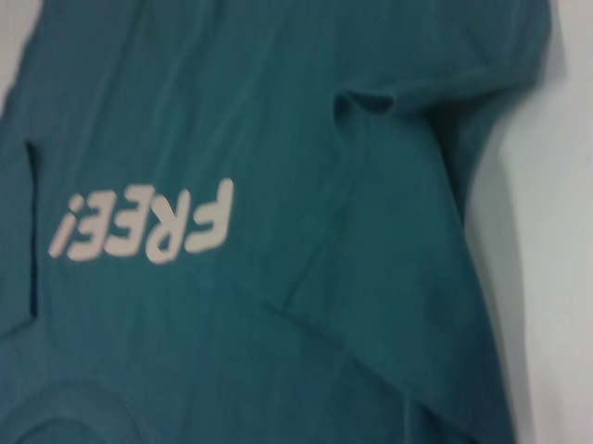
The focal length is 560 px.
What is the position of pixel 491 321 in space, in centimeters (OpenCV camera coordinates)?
(8.3, 4.2, 24.7)

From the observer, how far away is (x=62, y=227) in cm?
44.3

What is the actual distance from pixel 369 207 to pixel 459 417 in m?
0.11

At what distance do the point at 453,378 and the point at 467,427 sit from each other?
0.062 ft

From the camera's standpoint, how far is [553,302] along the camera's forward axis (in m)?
0.23

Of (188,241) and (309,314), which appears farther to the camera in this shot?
(188,241)

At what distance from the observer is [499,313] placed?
0.806ft

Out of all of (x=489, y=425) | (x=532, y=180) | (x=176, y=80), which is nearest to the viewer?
(x=489, y=425)

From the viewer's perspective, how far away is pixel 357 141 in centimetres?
31.3

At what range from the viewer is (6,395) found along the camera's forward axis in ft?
1.31

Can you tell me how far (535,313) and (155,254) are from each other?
0.782ft

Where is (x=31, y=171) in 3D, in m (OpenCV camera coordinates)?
(-0.238, -0.047, 0.499)

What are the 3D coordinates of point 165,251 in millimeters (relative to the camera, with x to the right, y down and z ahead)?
(-90, 17, 369)

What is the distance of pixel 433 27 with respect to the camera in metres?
0.32

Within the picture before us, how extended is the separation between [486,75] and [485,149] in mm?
36

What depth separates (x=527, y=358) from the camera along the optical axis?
0.23 m

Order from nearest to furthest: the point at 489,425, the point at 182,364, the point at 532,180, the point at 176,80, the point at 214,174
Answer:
the point at 489,425 < the point at 532,180 < the point at 182,364 < the point at 214,174 < the point at 176,80

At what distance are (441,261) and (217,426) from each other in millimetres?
146

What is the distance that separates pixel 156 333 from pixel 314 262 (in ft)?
0.38

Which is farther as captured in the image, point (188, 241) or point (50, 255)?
point (50, 255)

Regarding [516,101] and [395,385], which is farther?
[516,101]

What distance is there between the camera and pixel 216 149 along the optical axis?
38.0cm

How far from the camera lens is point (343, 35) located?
356mm
